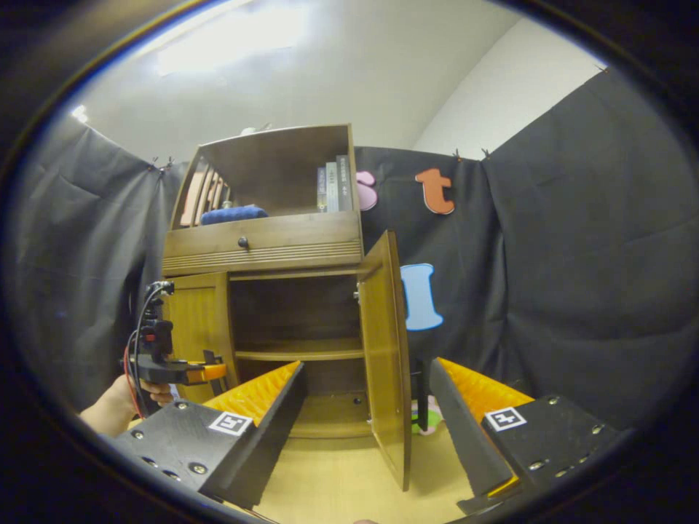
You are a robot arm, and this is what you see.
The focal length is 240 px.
Question: What's the depth to the soft toy at (434, 421)? Use centimeters.
Answer: 52.8 cm

Question: What's the depth to the bare shelf at (299, 354)? Use centimeters.
Answer: 54.5 cm

Question: What's the depth to the shoe cabinet at (263, 251)? Use centimeters.
Answer: 54.6 cm

Question: What's the depth to the blue cloth at (234, 215)? Use centimeters.
Answer: 59.2 cm

Question: What's the depth to the point at (314, 391)? Use centimeters.
Answer: 78.8 cm

Question: What's the depth to the point at (534, 312)? Use centimeters.
Answer: 74.4 cm

